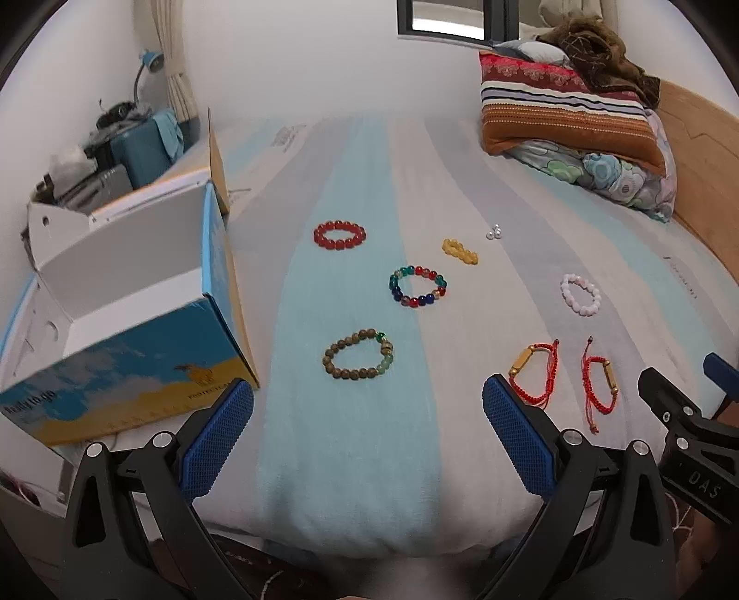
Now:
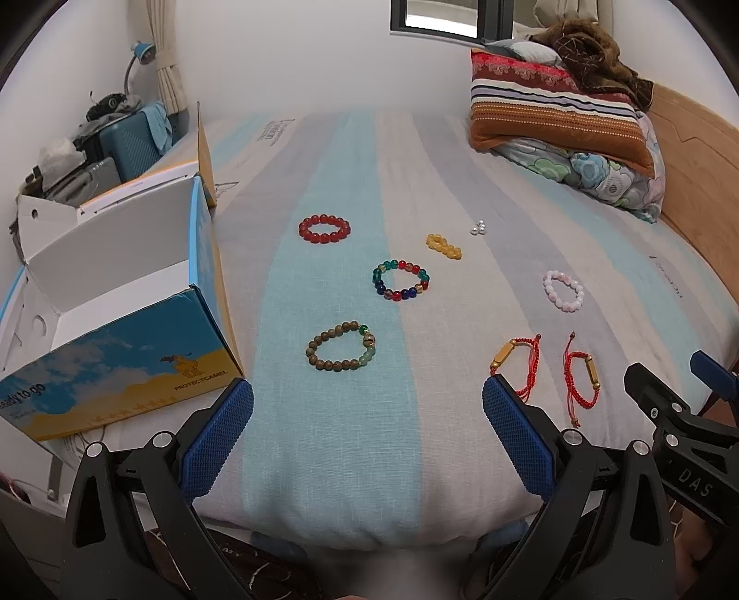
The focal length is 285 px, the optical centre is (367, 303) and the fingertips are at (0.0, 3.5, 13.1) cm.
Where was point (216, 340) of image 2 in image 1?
[230, 348]
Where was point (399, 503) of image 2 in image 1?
[417, 513]
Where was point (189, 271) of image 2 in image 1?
[202, 278]
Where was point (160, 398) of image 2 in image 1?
[173, 406]
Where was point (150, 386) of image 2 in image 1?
[164, 394]
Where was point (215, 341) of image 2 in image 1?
[229, 350]
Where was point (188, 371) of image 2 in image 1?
[202, 379]
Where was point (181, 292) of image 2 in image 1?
[194, 301]
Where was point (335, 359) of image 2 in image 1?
[352, 367]
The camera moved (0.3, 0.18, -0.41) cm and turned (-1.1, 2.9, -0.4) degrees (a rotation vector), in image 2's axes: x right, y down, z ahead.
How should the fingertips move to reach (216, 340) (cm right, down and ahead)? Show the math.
Same point in image 1: (230, 348)
Lens distortion: too large to triangulate
Depth by eye ≈ 19.3 cm
Right of the camera ≈ -11.4 cm
Down from the camera ≈ 2.8 cm
From the fingertips = (right, down, depth) - fingertips = (-11.4, 2.8, 19.3) - (0.0, 3.5, 13.1) = (-11.4, -0.7, 6.2) cm
Between the fingers? no
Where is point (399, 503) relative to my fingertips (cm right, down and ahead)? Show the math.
Same point in image 1: (417, 513)
Lens distortion: too large to triangulate
Depth by eye ≈ 17.5 cm
Right of the camera ≈ 2.4 cm
Down from the camera ≈ 15.1 cm
From the fingertips = (right, down, depth) - fingertips = (2.4, 15.1, 17.5) - (0.0, 3.5, 13.1) = (2.4, 11.6, 4.4) cm
Between the fingers? no
